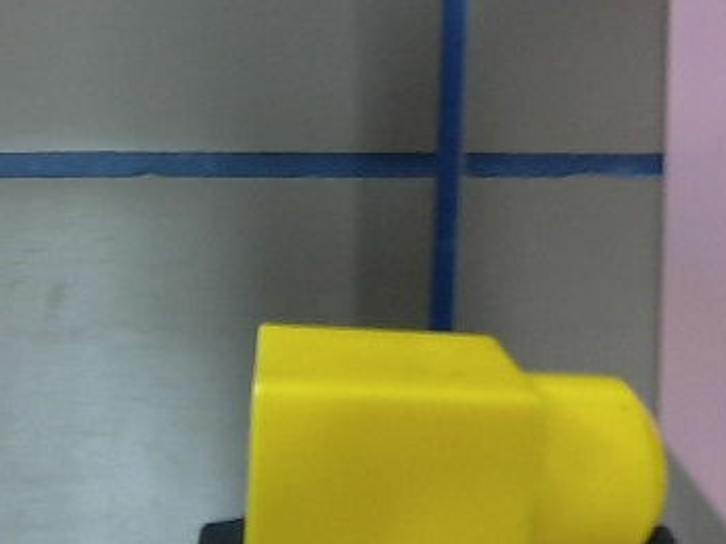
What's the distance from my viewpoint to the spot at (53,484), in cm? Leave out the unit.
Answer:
40.7
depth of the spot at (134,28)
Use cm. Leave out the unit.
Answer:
38.1
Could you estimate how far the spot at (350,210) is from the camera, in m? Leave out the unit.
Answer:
0.398
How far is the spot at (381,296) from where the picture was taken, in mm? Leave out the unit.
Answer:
405
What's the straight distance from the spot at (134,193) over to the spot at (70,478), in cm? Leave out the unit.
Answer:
12.1
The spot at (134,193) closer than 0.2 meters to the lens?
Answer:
no
